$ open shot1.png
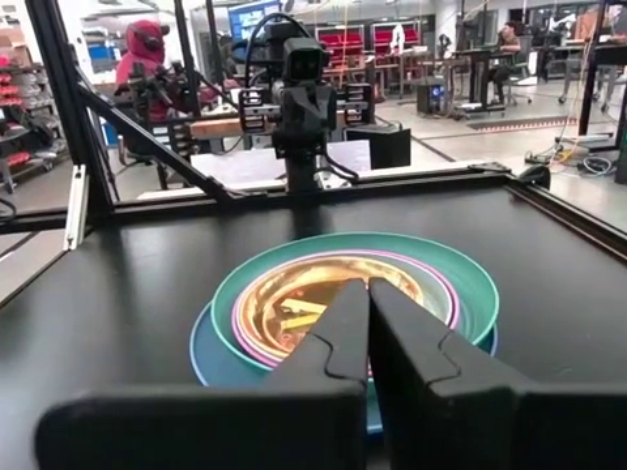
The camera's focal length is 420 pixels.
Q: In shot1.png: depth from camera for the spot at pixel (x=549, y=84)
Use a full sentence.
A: Looking through the camera, the spot at pixel (x=549, y=84) is about 5.31 m away.
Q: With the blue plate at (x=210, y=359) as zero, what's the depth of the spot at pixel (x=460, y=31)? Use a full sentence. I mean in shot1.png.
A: The spot at pixel (x=460, y=31) sits deeper in the scene than the blue plate at (x=210, y=359), by 4.52 m.
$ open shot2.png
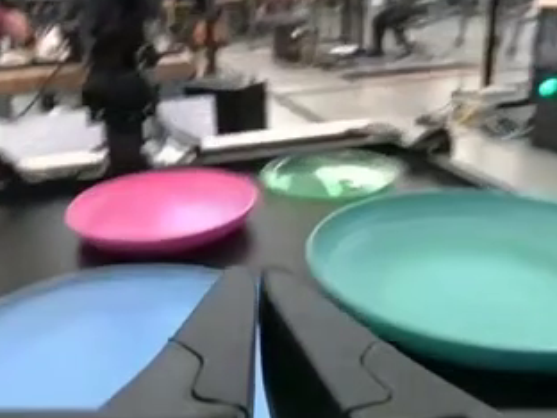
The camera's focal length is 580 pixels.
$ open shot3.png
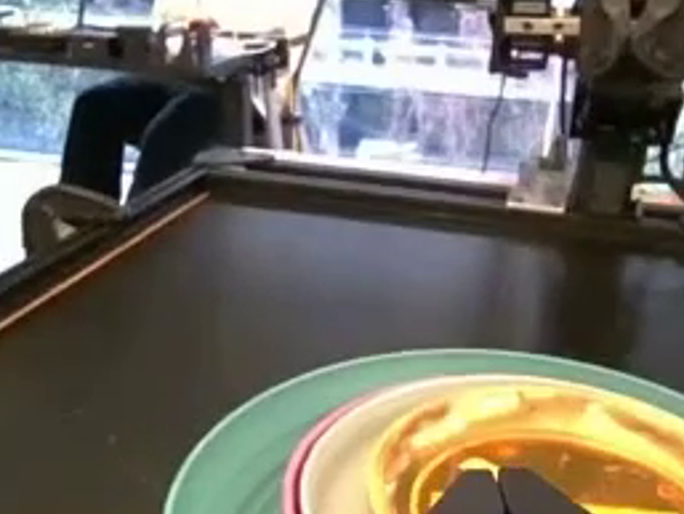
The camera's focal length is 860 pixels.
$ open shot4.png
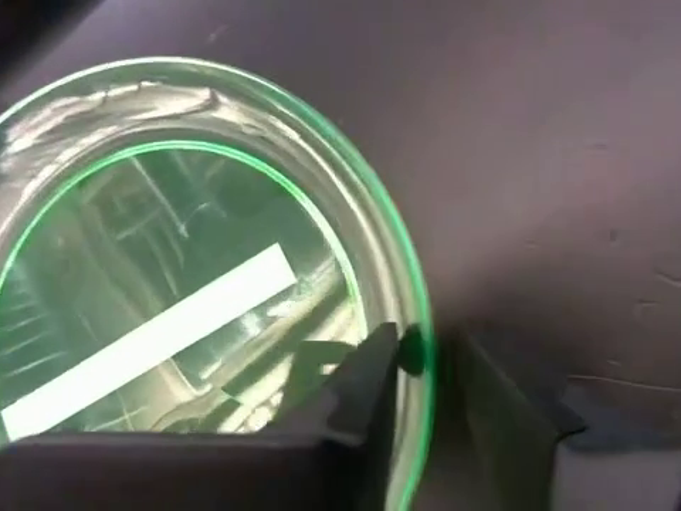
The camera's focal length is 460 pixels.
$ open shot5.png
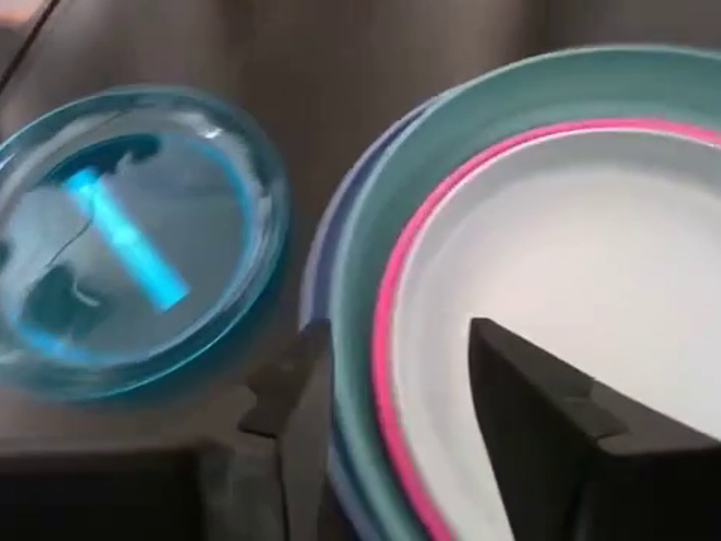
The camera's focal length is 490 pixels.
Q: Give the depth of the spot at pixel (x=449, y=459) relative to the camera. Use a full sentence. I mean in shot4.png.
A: Seen from the camera, the spot at pixel (x=449, y=459) lies at a depth of 0.11 m.
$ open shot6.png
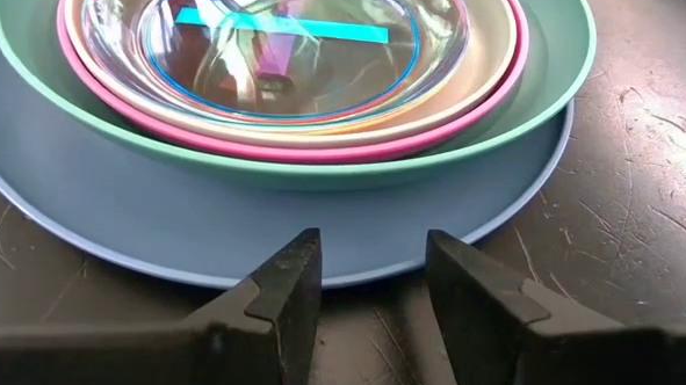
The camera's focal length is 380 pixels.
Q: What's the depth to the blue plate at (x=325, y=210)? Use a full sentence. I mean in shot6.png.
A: Measured from the camera, the blue plate at (x=325, y=210) is 0.14 m away.
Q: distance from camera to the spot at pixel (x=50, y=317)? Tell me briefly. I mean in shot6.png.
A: The spot at pixel (x=50, y=317) sits 0.11 m from the camera.
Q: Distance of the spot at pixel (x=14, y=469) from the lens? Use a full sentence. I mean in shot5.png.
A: The z-distance from the camera to the spot at pixel (x=14, y=469) is 0.03 m.
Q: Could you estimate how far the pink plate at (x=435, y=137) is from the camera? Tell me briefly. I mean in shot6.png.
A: The pink plate at (x=435, y=137) sits 0.12 m from the camera.
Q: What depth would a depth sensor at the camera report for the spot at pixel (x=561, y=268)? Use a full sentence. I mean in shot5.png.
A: The camera's distance to the spot at pixel (x=561, y=268) comes out to 0.21 m.
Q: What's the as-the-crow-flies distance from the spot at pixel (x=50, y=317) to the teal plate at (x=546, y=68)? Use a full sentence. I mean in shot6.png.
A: The estimated distance from the teal plate at (x=546, y=68) to the spot at pixel (x=50, y=317) is 0.21 m.
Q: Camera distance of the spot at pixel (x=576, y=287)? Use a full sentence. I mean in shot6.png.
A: Seen from the camera, the spot at pixel (x=576, y=287) lies at a depth of 0.14 m.
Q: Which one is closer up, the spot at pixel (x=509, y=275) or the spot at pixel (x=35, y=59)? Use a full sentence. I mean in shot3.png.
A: Comparing how far the spot at pixel (x=509, y=275) and the spot at pixel (x=35, y=59) are from the camera, the nearer is the spot at pixel (x=509, y=275).
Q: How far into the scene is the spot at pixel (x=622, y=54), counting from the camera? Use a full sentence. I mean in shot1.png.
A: From the look of it, the spot at pixel (x=622, y=54) is 3.50 m from the camera.
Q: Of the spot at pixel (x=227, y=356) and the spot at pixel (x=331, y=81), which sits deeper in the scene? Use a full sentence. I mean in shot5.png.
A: Between the spot at pixel (x=227, y=356) and the spot at pixel (x=331, y=81), the greater distance from the camera belongs to the spot at pixel (x=331, y=81).
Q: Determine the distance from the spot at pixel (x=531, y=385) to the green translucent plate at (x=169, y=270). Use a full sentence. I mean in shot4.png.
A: A string stretched from the spot at pixel (x=531, y=385) to the green translucent plate at (x=169, y=270) would measure 0.10 m.
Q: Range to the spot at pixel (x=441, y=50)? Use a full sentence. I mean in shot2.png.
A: In camera coordinates, the spot at pixel (x=441, y=50) has a depth of 5.19 m.
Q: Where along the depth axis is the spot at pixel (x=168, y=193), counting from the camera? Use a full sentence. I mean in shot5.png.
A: The spot at pixel (x=168, y=193) is at a depth of 0.24 m.
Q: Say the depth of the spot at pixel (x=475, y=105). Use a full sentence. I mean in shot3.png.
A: The spot at pixel (x=475, y=105) is at a depth of 3.49 m.
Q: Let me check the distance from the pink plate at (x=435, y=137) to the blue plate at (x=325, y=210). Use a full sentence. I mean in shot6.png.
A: The segment joining the pink plate at (x=435, y=137) and the blue plate at (x=325, y=210) has a length of 0.05 m.
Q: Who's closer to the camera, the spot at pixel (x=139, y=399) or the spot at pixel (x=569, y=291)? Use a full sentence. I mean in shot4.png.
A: The nearer to the camera, of the spot at pixel (x=139, y=399) and the spot at pixel (x=569, y=291), is the spot at pixel (x=569, y=291).
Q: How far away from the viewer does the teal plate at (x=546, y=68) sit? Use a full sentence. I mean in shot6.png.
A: The teal plate at (x=546, y=68) is at a depth of 0.16 m.
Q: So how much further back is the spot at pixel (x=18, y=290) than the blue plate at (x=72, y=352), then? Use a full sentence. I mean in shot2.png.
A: The additional distance from the camera to the spot at pixel (x=18, y=290), beyond the blue plate at (x=72, y=352), is 0.09 m.
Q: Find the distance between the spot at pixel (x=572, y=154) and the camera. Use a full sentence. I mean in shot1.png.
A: Looking through the camera, the spot at pixel (x=572, y=154) is about 3.84 m away.
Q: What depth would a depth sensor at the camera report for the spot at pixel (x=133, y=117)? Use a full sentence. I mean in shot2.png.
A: The range from the camera to the spot at pixel (x=133, y=117) is 0.72 m.
